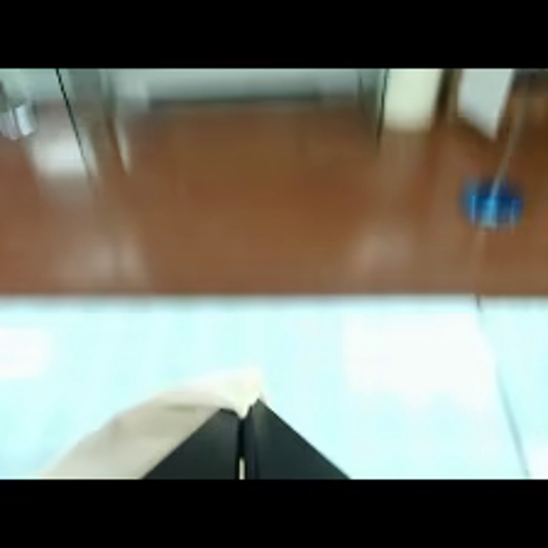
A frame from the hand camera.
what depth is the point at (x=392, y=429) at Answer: 74.5 cm
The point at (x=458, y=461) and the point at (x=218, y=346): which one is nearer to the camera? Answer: The point at (x=458, y=461)
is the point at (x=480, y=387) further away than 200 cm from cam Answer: No
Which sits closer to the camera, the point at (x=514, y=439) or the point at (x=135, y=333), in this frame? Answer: The point at (x=514, y=439)
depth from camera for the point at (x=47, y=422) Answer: 78.2 cm
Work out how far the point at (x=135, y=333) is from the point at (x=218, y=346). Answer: 13.4 cm
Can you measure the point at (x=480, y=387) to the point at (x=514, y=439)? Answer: 8.1 cm
